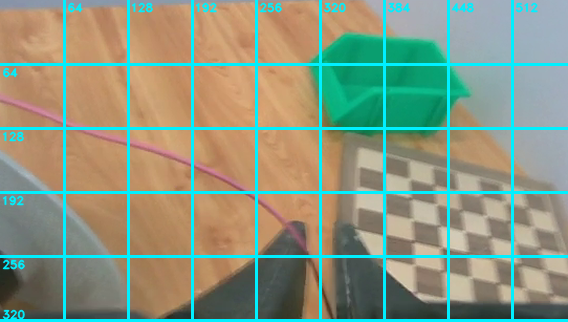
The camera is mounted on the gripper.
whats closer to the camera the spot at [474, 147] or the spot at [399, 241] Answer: the spot at [399, 241]
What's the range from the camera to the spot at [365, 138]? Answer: 21.4 inches
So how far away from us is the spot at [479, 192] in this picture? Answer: 20.3 inches
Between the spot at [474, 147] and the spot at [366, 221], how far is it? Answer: 10.1 inches
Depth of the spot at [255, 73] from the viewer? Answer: 24.8 inches
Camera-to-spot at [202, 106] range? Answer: 22.3 inches
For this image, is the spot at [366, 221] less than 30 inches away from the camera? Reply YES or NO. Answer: YES
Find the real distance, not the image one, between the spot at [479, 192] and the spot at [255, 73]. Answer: 13.1 inches
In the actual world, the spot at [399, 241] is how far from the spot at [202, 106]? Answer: 11.3 inches
